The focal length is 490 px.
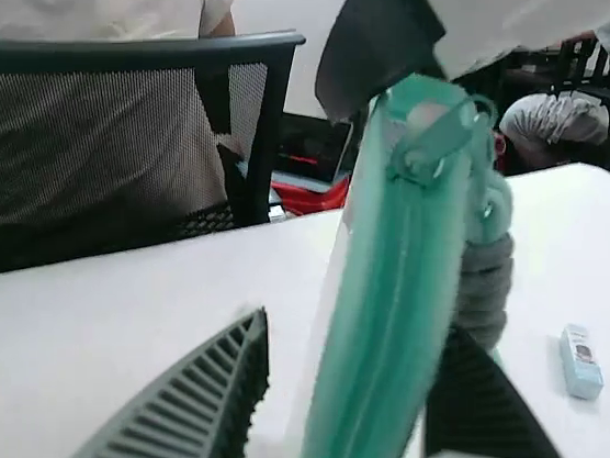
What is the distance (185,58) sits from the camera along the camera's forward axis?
52.8 centimetres

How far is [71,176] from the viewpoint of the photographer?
0.564 m

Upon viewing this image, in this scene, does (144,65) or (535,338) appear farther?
(144,65)

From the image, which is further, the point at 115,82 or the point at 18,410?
the point at 115,82

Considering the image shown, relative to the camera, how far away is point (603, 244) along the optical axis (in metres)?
0.426

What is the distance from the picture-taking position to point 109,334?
353mm

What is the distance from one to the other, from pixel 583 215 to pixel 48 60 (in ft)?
1.715

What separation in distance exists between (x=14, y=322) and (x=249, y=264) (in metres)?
0.181

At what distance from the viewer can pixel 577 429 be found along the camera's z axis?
272mm

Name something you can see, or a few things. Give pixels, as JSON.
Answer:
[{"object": "teal zippered fabric pouch", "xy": [388, 278]}]

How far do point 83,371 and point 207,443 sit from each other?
0.270m

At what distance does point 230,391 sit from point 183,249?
0.355 meters

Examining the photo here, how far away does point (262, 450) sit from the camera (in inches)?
10.52

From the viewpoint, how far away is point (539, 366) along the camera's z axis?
0.312 metres

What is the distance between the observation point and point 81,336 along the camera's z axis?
1.154 feet

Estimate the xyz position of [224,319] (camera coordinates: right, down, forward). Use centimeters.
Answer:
(-5.9, 6.6, 36.2)

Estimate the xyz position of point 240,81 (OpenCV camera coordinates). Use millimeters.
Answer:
(-77, -176, 592)

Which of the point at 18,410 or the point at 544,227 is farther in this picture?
the point at 544,227
